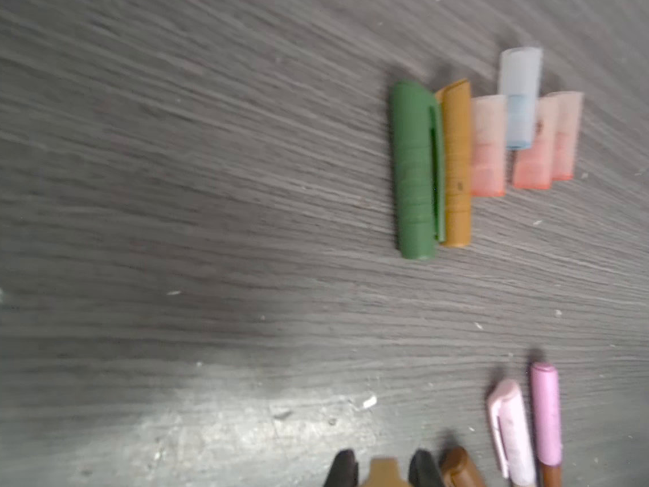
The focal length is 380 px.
[request] Let's figure out how wide the green pen @ (417, 114) is.
[reply] 0.018 m
[request] ok so the pink pen @ (505, 402) and the green pen @ (417, 114), which one is further away from the camera in this shot
[reply] the pink pen
